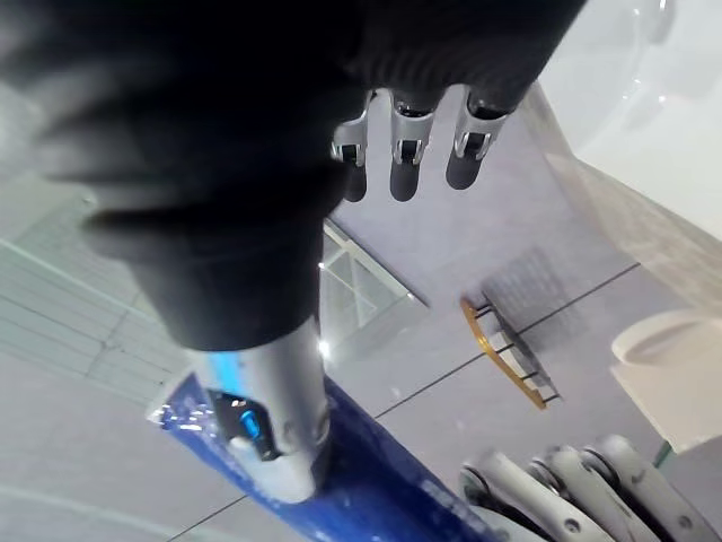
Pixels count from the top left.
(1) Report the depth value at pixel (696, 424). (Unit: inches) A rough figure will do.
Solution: 10 inches
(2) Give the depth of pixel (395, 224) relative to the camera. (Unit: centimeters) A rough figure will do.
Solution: 55 centimeters
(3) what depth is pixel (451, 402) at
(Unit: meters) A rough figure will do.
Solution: 0.86 meters
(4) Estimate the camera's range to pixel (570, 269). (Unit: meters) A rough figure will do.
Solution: 0.64 meters
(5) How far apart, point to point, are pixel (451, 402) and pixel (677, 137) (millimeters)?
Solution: 715 millimeters
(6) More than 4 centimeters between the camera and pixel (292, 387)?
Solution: Yes
